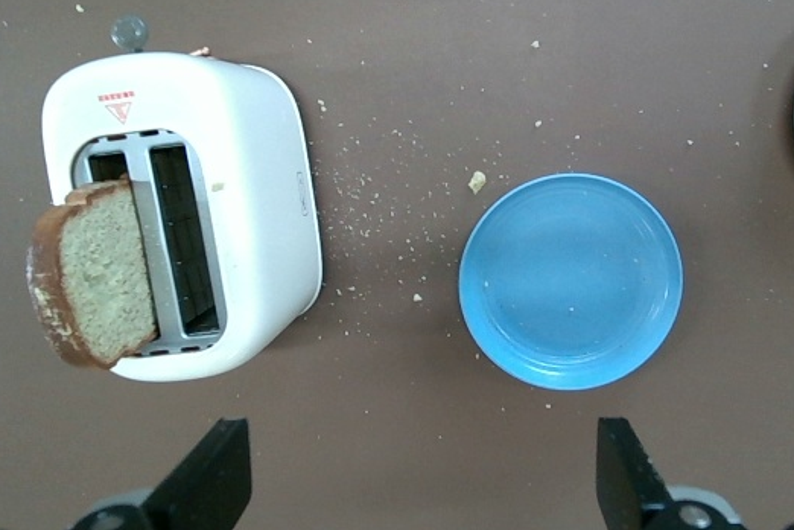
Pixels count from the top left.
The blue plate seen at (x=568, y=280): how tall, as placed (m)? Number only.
0.020
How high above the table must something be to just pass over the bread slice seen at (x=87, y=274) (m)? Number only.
0.235
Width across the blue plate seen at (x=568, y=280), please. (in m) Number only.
0.198
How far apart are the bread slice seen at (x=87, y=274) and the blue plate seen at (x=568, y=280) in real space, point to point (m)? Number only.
0.377
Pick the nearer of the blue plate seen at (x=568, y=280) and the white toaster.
white toaster
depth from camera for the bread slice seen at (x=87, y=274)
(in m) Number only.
0.339
